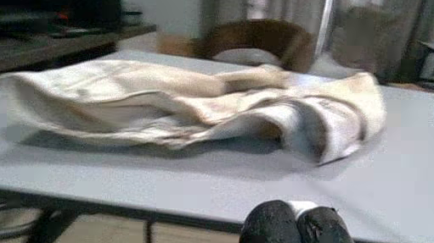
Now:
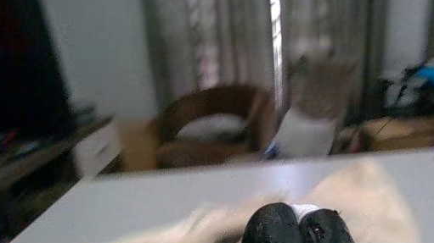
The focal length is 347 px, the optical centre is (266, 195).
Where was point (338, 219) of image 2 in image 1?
on the gripper
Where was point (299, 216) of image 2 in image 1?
on the gripper
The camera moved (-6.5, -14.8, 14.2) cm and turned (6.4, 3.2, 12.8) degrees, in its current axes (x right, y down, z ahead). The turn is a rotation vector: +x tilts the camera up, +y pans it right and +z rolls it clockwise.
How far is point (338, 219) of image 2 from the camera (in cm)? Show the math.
In image 1: it moves with the camera, so can't triangulate
Depth by eye: about 9.1 cm
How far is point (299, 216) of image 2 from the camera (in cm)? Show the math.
In image 1: it moves with the camera, so can't triangulate
Depth by eye: about 9.6 cm
